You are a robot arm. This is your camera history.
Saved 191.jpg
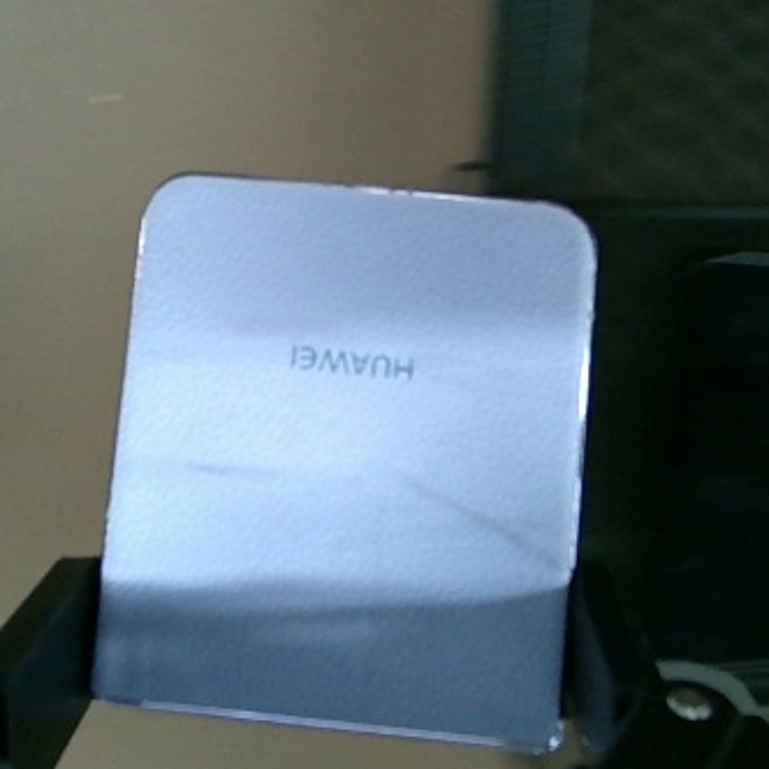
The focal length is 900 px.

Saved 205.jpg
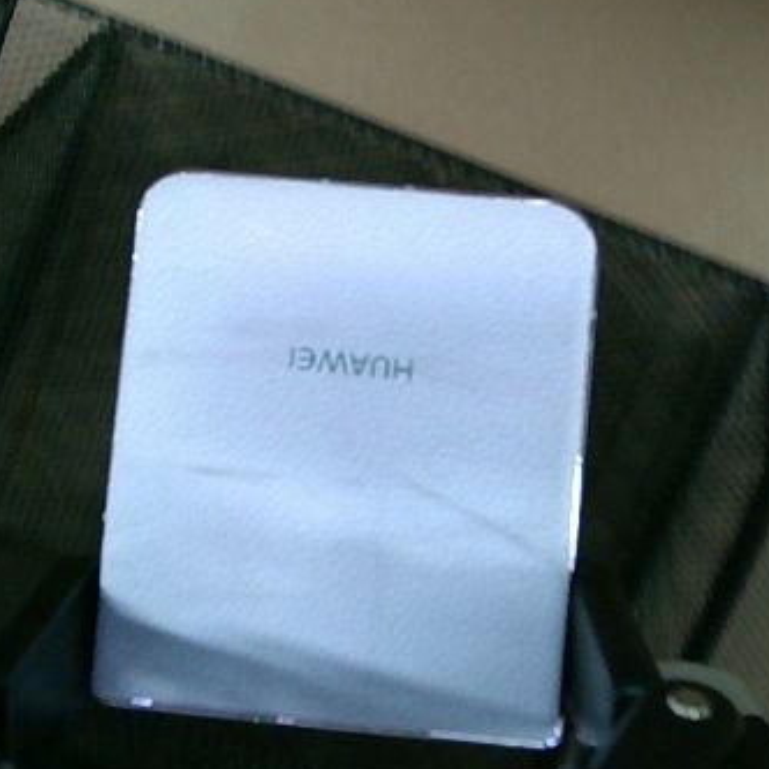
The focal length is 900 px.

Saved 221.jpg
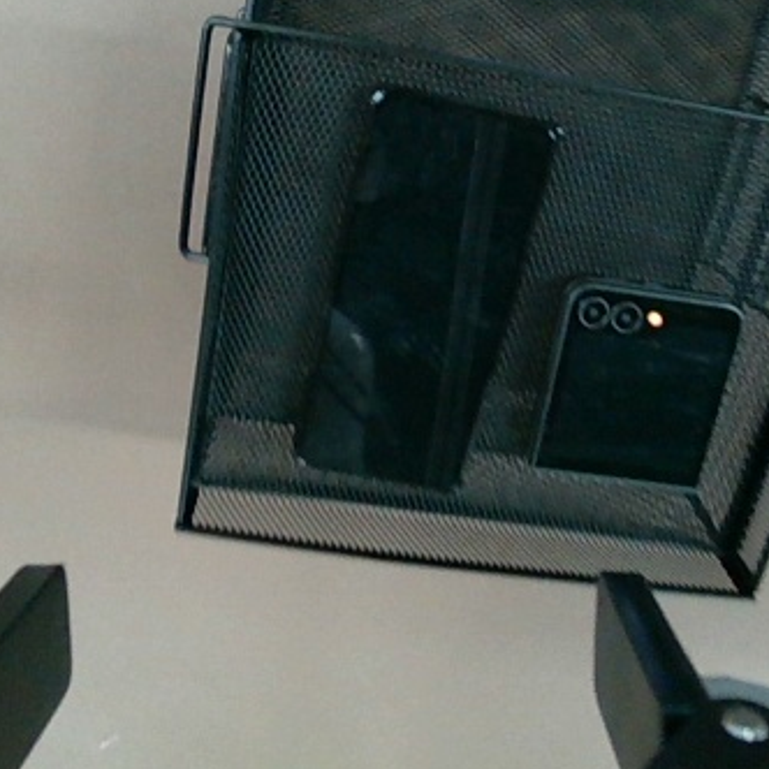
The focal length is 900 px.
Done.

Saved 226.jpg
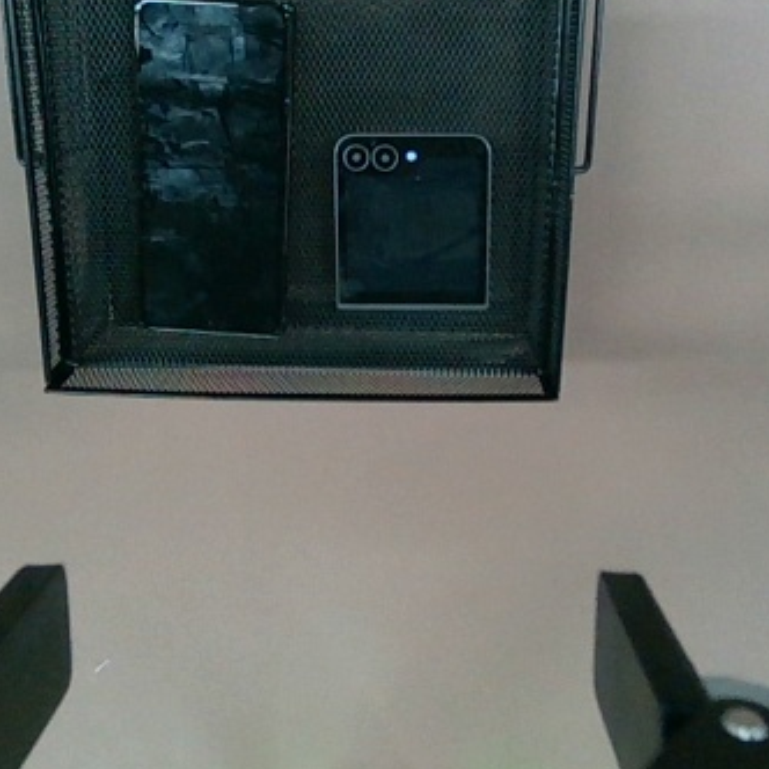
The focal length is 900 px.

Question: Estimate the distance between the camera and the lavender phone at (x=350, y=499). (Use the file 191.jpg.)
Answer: Maybe 14.2 centimetres.

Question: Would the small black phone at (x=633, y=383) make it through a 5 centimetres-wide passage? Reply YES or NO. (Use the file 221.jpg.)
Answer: NO

